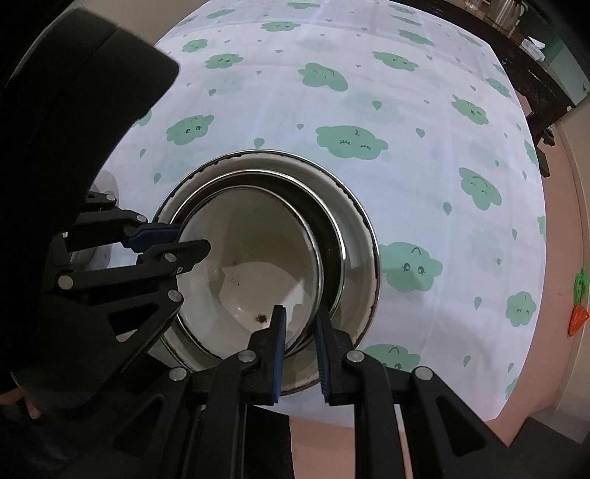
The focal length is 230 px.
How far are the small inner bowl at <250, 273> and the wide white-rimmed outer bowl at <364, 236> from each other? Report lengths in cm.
9.2 centimeters.
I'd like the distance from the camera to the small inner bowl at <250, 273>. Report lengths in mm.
173 millimeters.
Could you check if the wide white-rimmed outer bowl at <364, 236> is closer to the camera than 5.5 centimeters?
No.
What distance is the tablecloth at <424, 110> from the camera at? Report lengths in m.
0.199 meters.
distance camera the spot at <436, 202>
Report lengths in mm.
189 millimeters.
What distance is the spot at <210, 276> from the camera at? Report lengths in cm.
16.5 centimeters.
